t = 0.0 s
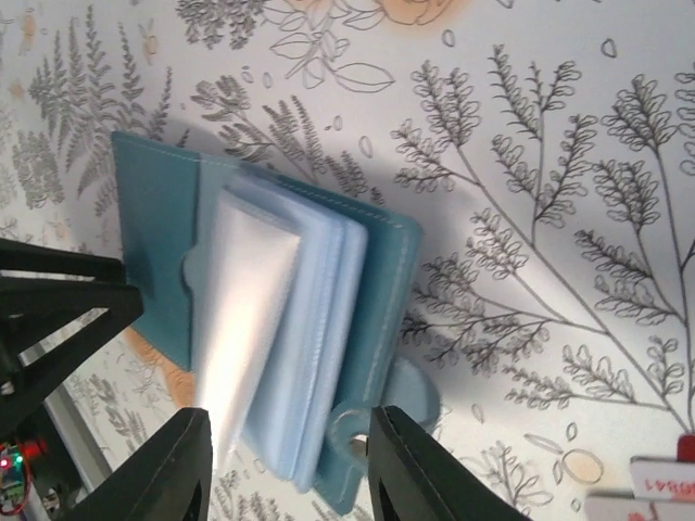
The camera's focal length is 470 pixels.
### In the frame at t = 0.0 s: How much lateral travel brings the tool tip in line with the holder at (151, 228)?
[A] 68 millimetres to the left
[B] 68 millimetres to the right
[A] 68 millimetres to the left

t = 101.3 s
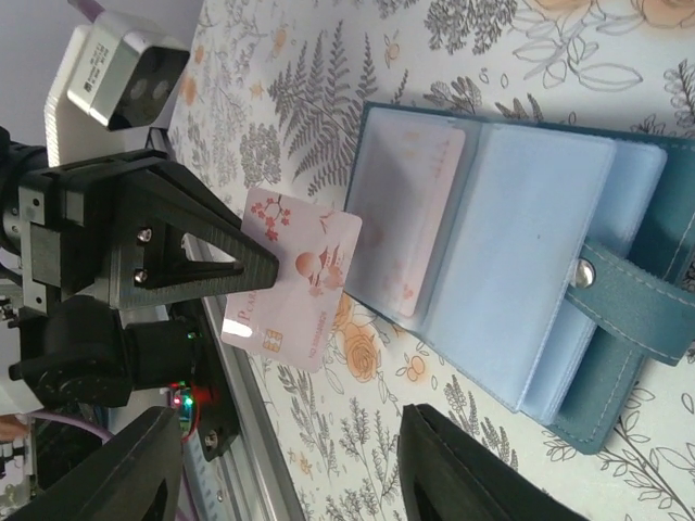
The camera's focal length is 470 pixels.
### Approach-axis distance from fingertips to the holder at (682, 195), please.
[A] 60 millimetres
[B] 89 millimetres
[A] 60 millimetres

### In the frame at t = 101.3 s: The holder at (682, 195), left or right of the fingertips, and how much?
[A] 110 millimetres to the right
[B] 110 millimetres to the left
[A] 110 millimetres to the right

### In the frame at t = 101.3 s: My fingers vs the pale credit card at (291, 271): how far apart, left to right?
3 millimetres to the left

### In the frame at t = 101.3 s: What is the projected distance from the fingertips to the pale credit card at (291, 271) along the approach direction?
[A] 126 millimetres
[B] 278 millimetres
[A] 126 millimetres

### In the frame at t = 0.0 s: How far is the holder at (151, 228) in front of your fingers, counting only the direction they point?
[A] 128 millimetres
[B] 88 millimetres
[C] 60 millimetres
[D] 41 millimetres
[A] 128 millimetres

